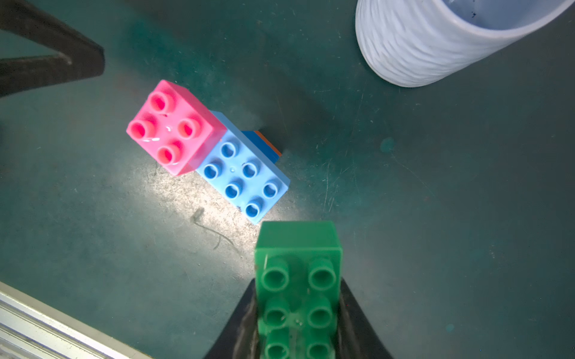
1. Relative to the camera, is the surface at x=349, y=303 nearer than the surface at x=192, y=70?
Yes
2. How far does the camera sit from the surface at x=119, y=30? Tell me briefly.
It's 18.5 cm away.
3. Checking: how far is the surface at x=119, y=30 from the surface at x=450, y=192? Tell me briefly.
Just about 34.9 cm.
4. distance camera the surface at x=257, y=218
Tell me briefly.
Its depth is about 12.5 cm.
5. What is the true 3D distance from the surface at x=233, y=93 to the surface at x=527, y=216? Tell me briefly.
About 31.6 cm.
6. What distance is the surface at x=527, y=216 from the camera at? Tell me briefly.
The surface at x=527, y=216 sits about 20.4 cm away.
